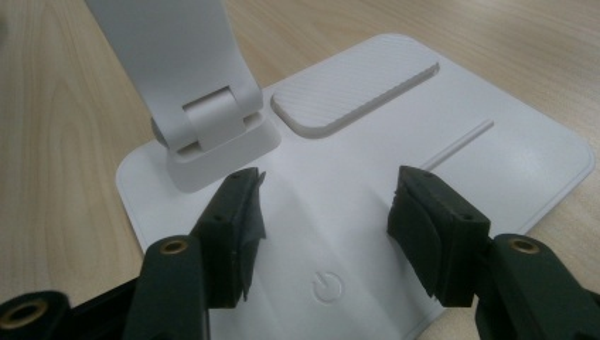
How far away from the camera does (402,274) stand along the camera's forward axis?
0.097 meters

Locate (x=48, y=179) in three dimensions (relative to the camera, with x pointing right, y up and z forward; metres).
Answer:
(-0.124, -0.004, 0.152)

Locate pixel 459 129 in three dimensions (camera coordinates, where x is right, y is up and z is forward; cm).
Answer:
(6.9, 1.8, 13.1)

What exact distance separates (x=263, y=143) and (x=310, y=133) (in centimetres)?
2.1

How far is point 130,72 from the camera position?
3.71 inches

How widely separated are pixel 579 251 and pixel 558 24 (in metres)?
0.177

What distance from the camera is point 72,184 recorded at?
0.149 meters

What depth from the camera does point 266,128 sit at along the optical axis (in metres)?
0.126

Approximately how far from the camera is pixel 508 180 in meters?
0.115

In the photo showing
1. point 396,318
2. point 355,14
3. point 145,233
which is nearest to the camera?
point 396,318

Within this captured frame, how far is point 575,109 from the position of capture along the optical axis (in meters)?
0.157

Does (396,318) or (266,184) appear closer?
(396,318)

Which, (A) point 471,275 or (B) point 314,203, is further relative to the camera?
(B) point 314,203

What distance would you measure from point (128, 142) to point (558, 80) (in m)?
0.242

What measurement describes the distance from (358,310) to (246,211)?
1.79 inches

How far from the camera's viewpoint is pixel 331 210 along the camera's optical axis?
111 mm

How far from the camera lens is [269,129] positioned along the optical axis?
0.127 metres
